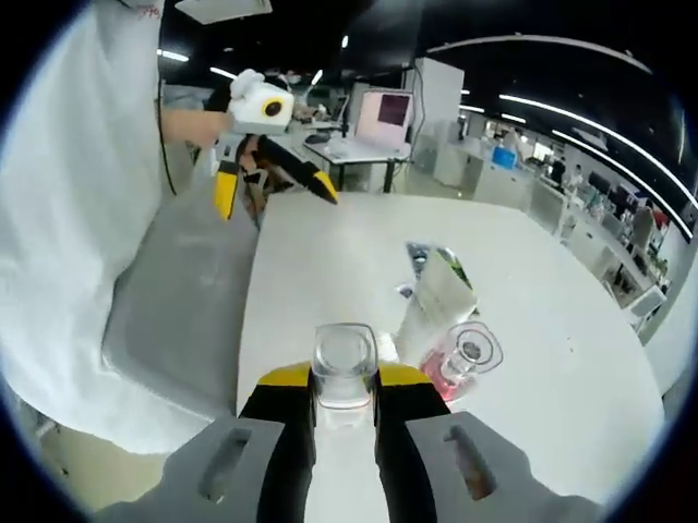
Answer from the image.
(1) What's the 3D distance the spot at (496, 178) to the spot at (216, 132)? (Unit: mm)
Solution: 2974 millimetres
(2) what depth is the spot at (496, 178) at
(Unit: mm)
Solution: 2249 millimetres
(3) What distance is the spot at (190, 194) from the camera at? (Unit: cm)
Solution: 33.3 centimetres
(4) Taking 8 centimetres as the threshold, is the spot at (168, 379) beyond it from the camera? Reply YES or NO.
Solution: YES
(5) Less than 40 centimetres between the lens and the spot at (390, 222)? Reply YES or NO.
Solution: NO
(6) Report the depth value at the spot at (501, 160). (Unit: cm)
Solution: 228.3 centimetres
